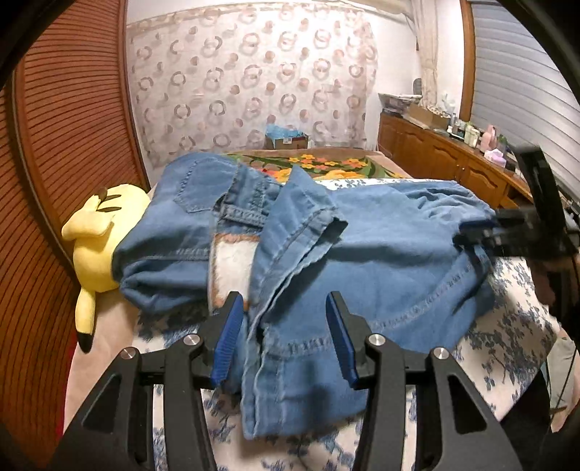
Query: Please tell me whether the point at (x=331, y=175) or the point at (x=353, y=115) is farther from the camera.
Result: point at (x=353, y=115)
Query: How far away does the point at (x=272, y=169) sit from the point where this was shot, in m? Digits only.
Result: 1.083
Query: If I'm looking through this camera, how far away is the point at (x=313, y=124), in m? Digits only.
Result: 1.776
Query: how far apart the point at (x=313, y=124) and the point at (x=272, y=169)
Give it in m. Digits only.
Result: 1.028
